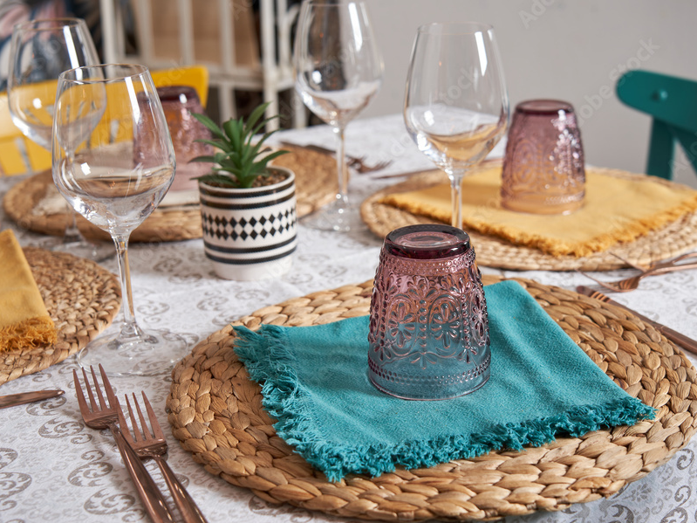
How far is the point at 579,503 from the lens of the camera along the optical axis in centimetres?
47

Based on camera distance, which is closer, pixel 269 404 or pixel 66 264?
pixel 269 404

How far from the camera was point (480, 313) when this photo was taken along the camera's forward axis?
57 cm

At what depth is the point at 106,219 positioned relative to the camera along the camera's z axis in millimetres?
646

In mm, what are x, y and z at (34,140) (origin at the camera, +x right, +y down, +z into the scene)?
(-382, -148, 918)

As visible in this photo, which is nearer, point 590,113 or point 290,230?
point 290,230

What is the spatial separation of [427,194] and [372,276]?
250mm

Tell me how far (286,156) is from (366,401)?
80cm

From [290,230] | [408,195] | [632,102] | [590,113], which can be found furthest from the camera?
[590,113]

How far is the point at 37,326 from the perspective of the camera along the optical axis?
0.70m

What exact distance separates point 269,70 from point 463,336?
2068mm

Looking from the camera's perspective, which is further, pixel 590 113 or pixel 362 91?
pixel 590 113

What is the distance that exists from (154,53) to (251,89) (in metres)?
0.40

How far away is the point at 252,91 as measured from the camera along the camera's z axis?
8.72ft

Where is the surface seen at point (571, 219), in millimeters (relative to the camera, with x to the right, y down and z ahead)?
(285, -53, 943)

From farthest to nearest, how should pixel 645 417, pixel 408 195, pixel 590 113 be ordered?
pixel 590 113
pixel 408 195
pixel 645 417

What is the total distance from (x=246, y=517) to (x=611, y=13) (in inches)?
85.8

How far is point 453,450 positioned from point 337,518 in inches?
3.5

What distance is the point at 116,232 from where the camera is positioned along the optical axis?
66cm

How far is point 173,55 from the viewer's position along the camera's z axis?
264 centimetres

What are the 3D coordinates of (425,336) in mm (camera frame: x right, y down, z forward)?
(57, 56, 556)

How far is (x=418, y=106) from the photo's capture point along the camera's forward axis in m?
0.80

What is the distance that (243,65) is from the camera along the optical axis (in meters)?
2.56
